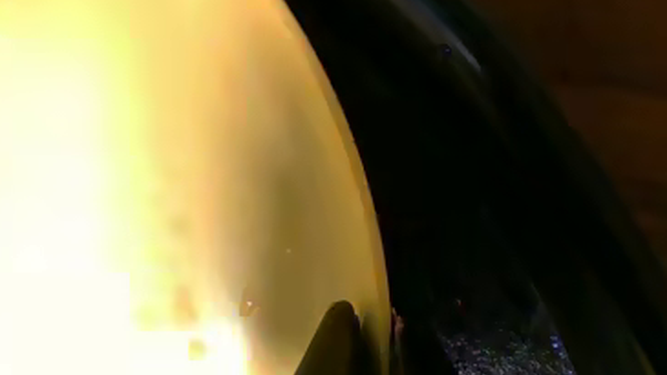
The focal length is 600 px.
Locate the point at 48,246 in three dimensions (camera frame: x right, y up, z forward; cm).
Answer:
(-5.0, -1.0, 10.7)

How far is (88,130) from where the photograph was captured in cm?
10.2

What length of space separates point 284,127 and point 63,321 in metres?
0.05

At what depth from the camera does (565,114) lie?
10.2cm

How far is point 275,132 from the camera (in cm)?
9.8

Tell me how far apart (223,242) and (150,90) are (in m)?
0.03

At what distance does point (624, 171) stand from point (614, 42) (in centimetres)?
2.3

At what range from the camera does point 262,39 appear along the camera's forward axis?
95 mm

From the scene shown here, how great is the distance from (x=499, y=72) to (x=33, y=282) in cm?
8.9

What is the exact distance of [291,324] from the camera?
103mm

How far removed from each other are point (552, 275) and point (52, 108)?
90mm

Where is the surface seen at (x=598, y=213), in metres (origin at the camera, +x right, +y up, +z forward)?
(0.045, -0.004, 0.099)

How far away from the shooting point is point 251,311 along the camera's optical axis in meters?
0.10

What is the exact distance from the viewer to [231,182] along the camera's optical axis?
10.0cm

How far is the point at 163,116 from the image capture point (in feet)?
0.33

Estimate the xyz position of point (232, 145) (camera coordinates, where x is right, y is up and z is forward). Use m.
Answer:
(-0.017, 0.007, 0.099)

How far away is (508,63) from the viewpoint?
0.10 meters
